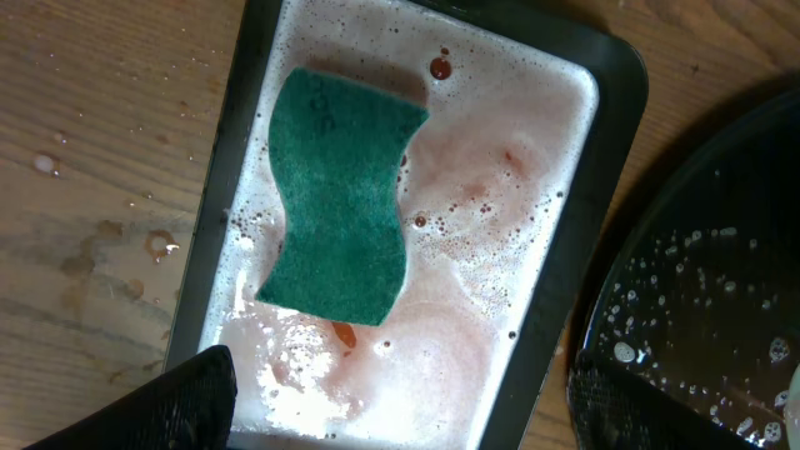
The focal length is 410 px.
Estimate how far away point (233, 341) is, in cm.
22.5
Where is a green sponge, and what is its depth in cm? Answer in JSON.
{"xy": [343, 126], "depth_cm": 20.1}
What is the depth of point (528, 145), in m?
0.23
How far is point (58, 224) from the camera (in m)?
0.20
